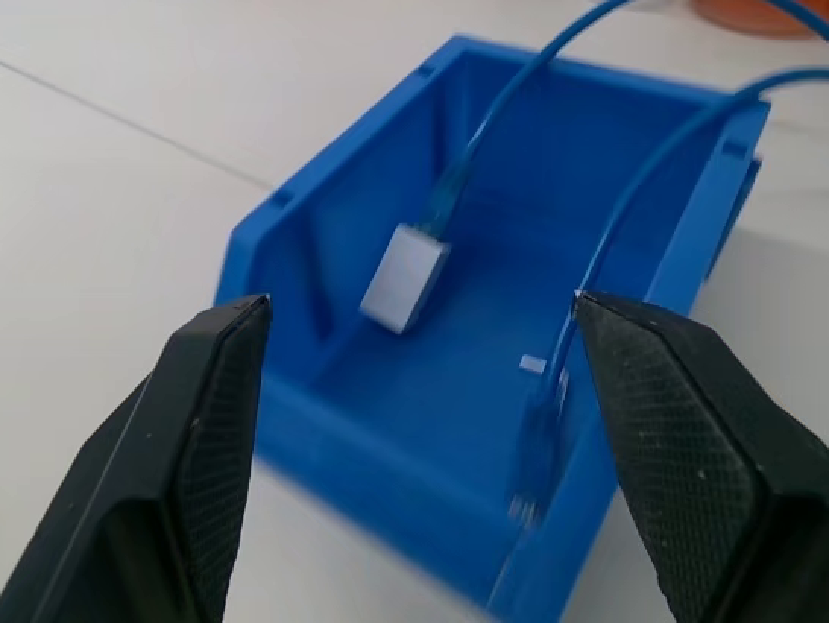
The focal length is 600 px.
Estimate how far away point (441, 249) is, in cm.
22.3
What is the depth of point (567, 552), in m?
0.118
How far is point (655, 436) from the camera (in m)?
0.075
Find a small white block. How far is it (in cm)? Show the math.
Location: (412, 262)
Endpoints: (382, 325), (425, 234)
Apparent span = sqrt((425 - 382)^2 + (325 - 234)^2) = 101 px
Actual span ≈ 3.8 cm
Distance from the camera = focal length * actual span / apparent span = 600 * 3.8 / 101 = 22.6 cm
